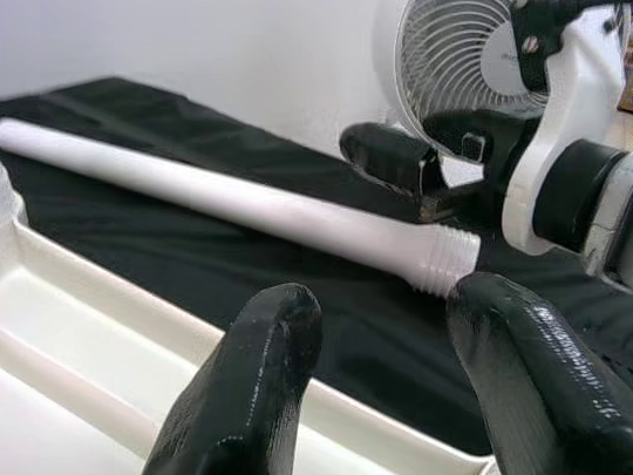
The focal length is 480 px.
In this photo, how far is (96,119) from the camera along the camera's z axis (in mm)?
463

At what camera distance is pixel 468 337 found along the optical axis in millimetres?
92

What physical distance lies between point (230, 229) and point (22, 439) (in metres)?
0.180

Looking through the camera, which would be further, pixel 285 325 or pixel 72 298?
pixel 72 298

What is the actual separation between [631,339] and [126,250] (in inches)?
14.09

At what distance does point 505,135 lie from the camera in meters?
0.233

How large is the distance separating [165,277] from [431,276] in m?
0.171

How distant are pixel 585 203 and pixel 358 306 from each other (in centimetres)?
15.3

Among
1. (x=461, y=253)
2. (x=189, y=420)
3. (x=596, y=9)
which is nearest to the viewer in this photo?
(x=189, y=420)

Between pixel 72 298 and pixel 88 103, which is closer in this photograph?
pixel 72 298

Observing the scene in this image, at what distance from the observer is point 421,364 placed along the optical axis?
0.915 ft

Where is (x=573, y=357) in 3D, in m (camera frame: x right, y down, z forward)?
(0.036, 0.017, 0.064)

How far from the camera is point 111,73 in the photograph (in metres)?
0.556

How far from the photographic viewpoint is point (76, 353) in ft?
0.799

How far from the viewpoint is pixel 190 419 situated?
0.063m

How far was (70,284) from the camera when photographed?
0.878 feet

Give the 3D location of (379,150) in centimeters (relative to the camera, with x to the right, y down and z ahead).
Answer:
(3.5, -4.8, 26.1)

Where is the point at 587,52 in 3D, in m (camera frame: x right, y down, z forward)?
(0.118, -0.081, 0.200)

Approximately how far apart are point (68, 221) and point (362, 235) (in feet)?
0.662

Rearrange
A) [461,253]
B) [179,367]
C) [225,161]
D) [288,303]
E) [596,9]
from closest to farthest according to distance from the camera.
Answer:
[288,303] < [596,9] < [179,367] < [461,253] < [225,161]

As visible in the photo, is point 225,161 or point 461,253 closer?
point 461,253

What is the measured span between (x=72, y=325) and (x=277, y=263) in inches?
5.05

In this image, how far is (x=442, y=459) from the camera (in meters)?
0.215
